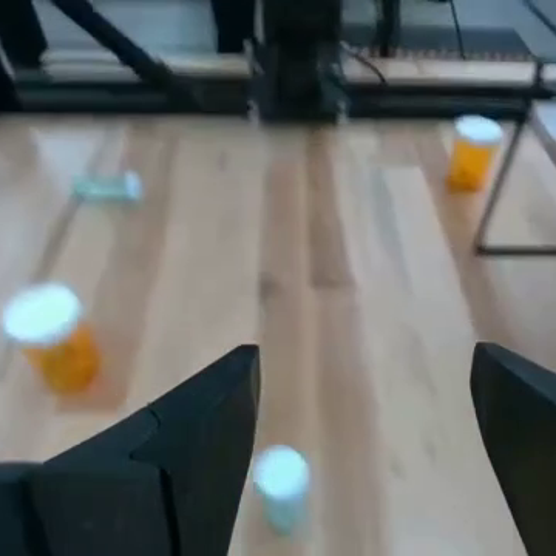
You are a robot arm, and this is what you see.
- Report the horizontal and vertical correction that brings the gripper in line with the orange bottle. Measure in cm. Digits only. Positive means right and down.
= 14.0, -0.2
- Give the along-axis distance from the fingertip plane to the orange bottle. Measure in cm. Digits only.
= 41.5
